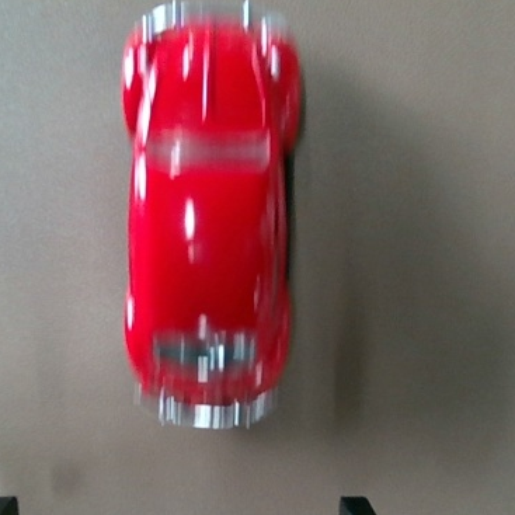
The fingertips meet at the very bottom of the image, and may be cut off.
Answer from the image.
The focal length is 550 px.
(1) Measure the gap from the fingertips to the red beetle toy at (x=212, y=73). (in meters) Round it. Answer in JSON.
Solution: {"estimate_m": 0.12}
